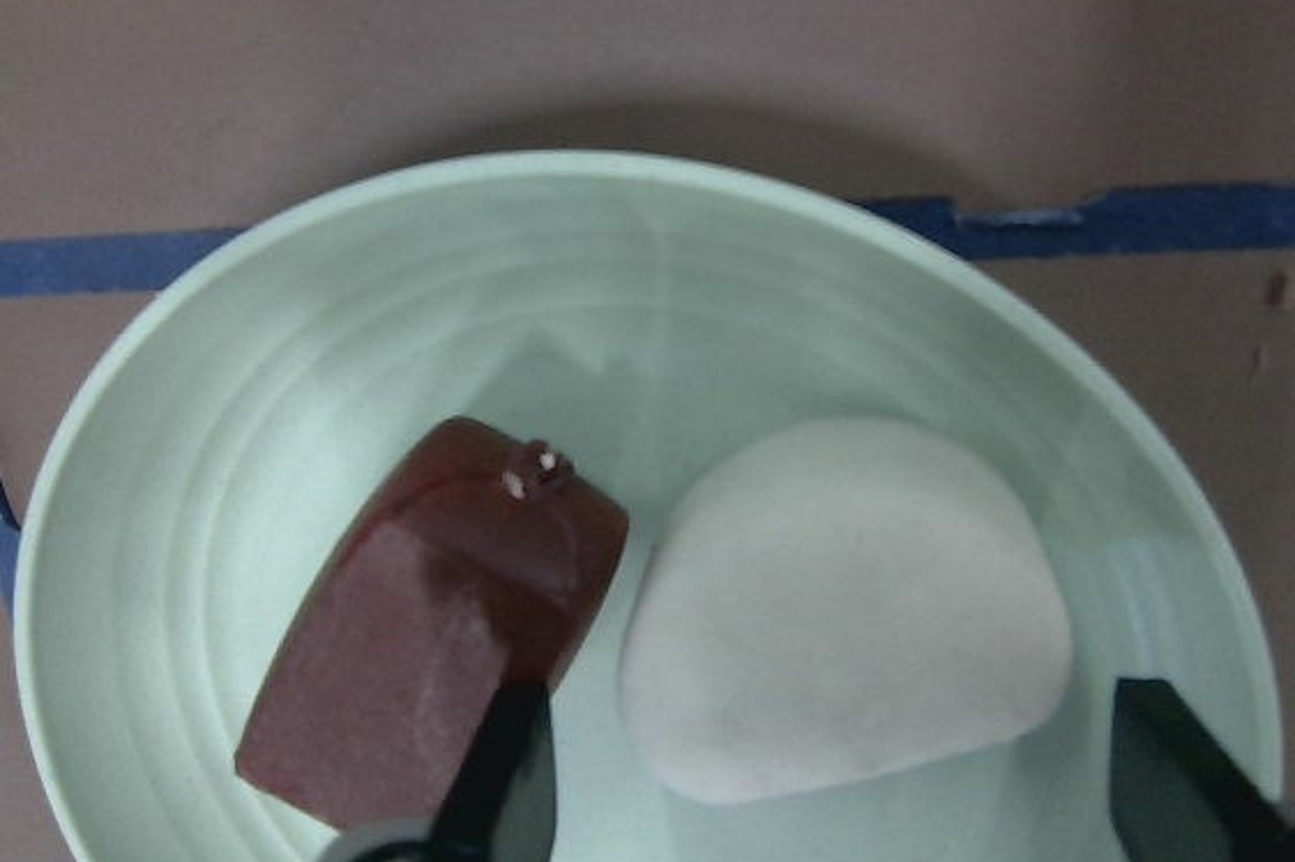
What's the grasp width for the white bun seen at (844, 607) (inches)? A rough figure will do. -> 3 in.
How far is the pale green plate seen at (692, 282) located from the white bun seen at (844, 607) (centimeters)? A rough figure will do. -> 6 cm.
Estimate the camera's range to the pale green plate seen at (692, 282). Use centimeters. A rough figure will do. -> 16 cm.
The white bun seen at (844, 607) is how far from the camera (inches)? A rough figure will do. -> 7 in.
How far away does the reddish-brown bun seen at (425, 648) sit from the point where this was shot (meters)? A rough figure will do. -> 0.14 m.
